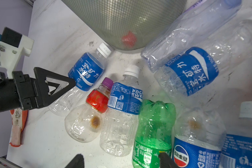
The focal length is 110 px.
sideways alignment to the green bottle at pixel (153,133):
Right 5.4 cm
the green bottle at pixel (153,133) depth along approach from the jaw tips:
6.7 cm
